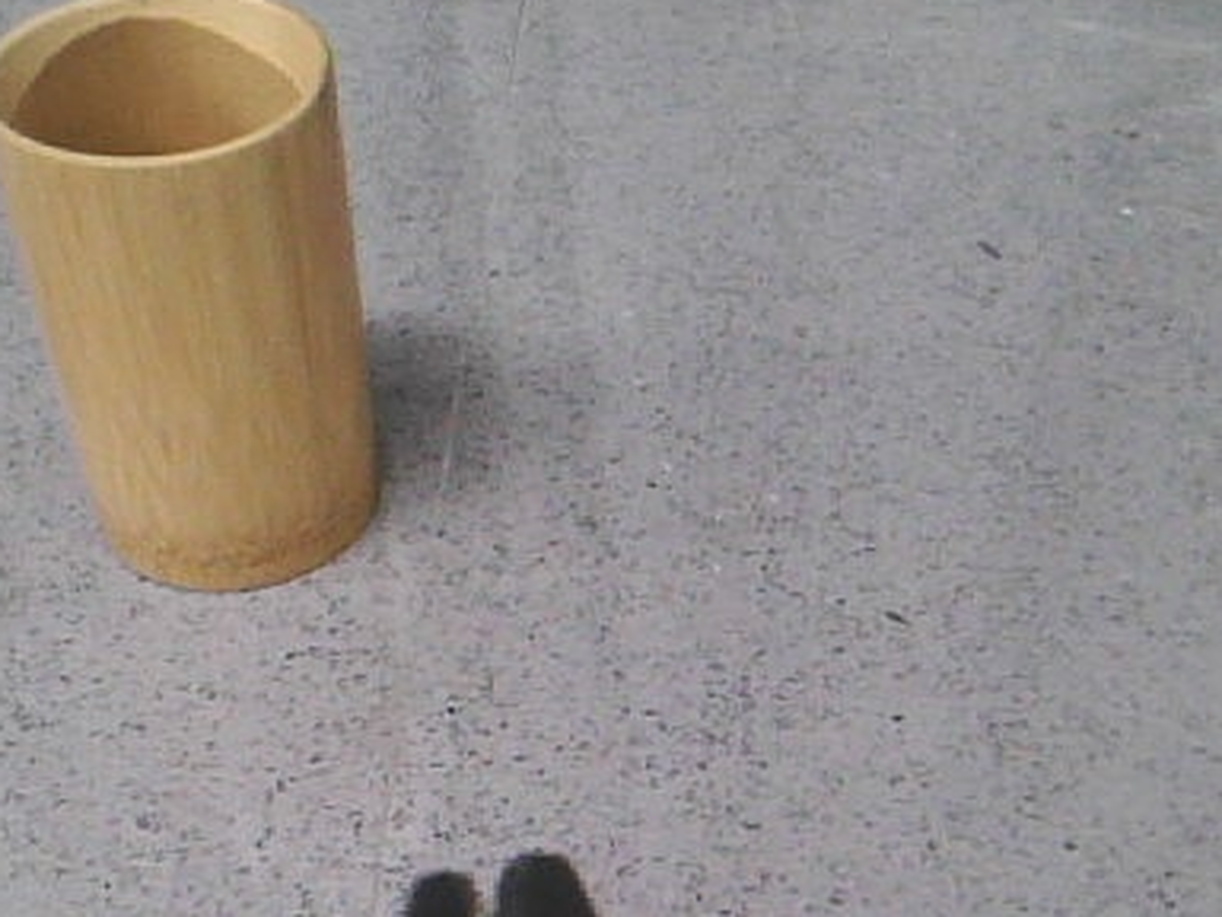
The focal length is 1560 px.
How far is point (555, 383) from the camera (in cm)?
47.4
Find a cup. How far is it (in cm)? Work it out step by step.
Location: (157, 122)
Endpoints: (45, 332), (352, 238)
Span in the image = sqrt((352 - 45)^2 + (332 - 238)^2) = 321 px
True span: about 7.4 cm
Depth = focal length * true span / span in the image = 1560 * 7.4 / 321 = 36.0 cm
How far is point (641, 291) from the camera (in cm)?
50.6
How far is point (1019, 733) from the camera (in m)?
0.374
